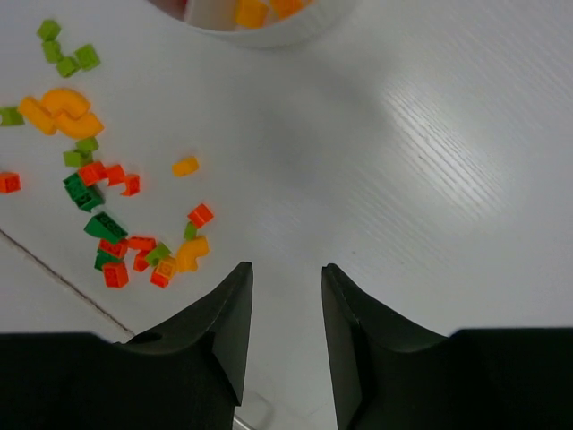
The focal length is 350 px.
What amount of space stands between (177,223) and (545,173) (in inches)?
11.77

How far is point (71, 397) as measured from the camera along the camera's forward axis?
3.3 centimetres

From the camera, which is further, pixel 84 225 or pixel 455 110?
pixel 84 225

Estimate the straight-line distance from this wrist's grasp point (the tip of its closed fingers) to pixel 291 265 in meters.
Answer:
0.168

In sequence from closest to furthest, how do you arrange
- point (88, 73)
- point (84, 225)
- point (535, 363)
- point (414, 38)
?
point (535, 363), point (414, 38), point (88, 73), point (84, 225)

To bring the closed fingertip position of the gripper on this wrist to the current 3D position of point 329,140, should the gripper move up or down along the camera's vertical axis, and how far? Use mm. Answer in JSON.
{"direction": "up", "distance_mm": 83}

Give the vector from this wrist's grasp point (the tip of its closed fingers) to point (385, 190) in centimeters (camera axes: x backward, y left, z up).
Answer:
(-12.9, -7.6, 4.4)

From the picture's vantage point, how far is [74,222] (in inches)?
13.47

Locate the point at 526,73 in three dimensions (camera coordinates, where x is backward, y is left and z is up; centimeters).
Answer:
(-23.4, -15.7, 9.8)

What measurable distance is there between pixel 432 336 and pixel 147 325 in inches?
14.12

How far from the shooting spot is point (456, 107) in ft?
0.817

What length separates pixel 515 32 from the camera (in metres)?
0.228

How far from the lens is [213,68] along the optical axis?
10.61 inches

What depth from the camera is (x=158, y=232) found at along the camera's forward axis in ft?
1.079

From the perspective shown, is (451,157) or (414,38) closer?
(414,38)

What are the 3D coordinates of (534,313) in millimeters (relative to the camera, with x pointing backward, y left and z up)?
(-290, -201, -79)

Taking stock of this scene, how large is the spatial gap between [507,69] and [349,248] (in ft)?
0.563

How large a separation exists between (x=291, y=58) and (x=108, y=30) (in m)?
0.148

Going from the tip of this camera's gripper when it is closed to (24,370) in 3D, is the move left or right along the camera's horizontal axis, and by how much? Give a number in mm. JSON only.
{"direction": "left", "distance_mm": 21}

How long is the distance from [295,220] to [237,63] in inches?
5.20

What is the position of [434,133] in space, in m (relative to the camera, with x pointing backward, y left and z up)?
(-0.257, -0.104, 0.063)

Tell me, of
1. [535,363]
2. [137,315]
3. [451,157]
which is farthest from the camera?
[137,315]

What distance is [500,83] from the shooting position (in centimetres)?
23.9

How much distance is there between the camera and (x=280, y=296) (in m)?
0.329

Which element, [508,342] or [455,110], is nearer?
[508,342]

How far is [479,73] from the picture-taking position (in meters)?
0.240

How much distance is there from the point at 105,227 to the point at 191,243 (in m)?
0.082
